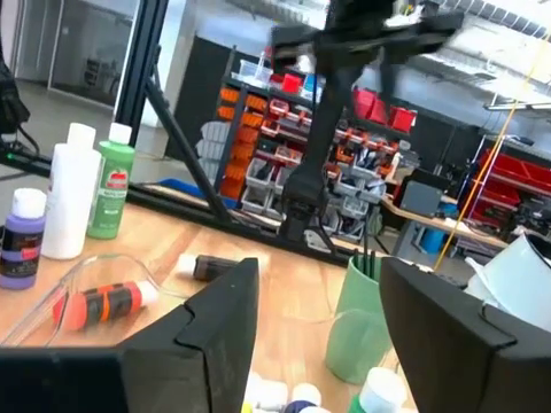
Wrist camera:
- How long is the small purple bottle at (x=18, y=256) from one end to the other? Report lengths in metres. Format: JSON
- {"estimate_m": 0.103}
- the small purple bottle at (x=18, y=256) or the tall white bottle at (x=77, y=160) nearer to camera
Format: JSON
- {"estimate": "small purple bottle"}
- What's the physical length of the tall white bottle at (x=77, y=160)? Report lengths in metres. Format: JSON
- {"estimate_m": 0.164}
